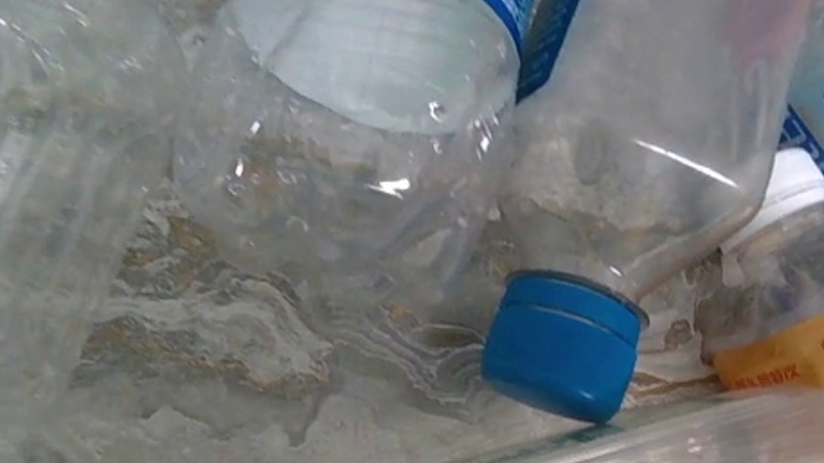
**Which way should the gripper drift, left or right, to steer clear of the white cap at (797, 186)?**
left

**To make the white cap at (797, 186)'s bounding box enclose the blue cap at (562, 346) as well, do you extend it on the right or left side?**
left

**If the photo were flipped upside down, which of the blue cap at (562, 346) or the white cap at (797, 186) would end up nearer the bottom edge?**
the white cap

